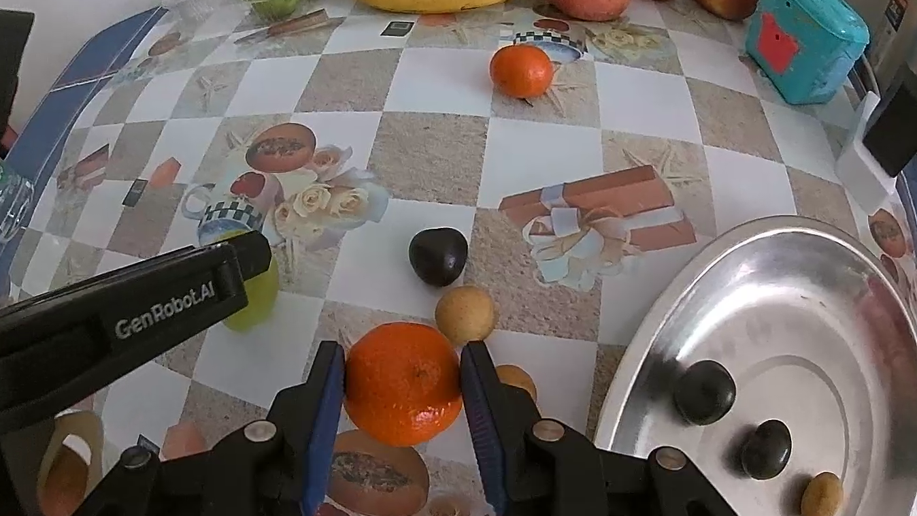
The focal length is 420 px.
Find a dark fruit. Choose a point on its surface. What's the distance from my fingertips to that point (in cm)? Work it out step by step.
Where the fingertips would meet: pixel (401, 361), depth ≈ 12.9 cm
Dark fruit: pixel (438, 256), depth ≈ 18.7 cm
Ahead = object depth - fingertip depth = 18.7 - 12.9 = 5.8 cm
Right of the fingertips ≈ 1.7 cm
Down from the fingertips ≈ -3.2 cm
Distance = √(ahead² + right² + down²) = √(5.8² + 1.7² + (-3.2)²) = 6.8 cm
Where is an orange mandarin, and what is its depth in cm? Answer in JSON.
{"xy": [404, 384], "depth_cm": 12.1}
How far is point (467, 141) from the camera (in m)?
0.232
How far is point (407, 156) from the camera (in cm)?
23.7
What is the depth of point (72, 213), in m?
0.303
